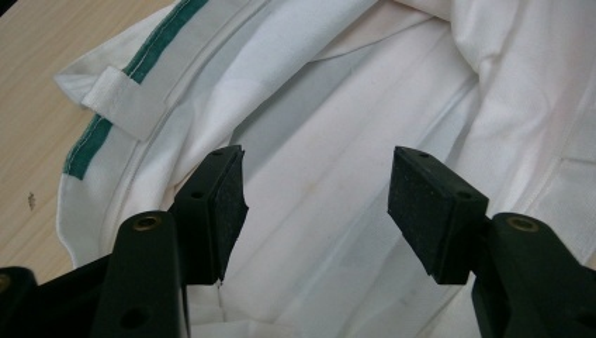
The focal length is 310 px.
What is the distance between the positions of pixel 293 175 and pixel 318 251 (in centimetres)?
5.1

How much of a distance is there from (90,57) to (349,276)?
25.8 centimetres

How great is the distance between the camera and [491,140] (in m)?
0.15

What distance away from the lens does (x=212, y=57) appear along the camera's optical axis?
18.7 centimetres

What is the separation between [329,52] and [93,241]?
184mm

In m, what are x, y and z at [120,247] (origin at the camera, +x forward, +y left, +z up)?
(0.065, 0.038, -0.017)

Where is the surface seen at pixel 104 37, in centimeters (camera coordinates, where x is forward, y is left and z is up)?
(28.5, 18.2, 12.4)

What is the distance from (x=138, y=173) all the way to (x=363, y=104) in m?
0.14

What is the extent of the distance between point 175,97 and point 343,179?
11.1 centimetres

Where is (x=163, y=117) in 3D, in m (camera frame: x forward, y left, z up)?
(0.171, 0.075, 0.029)

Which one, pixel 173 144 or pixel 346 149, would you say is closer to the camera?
pixel 173 144

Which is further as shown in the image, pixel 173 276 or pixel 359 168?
pixel 359 168

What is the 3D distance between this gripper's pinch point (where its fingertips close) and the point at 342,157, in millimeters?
88

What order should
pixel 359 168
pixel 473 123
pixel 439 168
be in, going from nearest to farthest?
pixel 439 168
pixel 473 123
pixel 359 168

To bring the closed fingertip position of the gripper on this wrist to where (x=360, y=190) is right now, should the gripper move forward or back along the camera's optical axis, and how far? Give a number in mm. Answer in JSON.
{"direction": "forward", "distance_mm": 75}

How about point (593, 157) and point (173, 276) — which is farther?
point (593, 157)

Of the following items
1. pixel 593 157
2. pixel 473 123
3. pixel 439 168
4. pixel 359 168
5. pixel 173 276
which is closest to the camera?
pixel 173 276

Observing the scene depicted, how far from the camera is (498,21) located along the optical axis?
17.0 centimetres

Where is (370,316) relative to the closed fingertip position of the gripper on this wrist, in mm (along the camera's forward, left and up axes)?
(25, -23, -64)

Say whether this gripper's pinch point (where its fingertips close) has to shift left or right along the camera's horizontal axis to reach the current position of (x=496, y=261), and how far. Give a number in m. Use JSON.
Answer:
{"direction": "right", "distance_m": 0.034}

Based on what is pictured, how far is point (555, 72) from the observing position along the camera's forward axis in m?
0.15

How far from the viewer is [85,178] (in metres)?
0.14

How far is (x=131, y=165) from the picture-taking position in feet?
0.53

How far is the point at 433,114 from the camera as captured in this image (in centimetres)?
19.0

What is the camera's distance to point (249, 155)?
21.2cm

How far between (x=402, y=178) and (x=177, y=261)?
0.238 ft

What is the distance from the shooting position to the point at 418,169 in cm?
9.2
